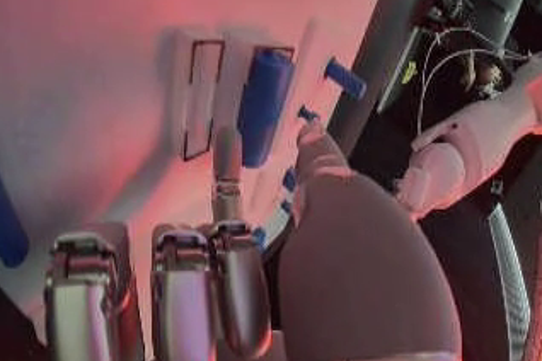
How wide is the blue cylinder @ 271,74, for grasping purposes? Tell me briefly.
24mm
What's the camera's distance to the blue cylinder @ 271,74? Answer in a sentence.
The depth is 118mm.
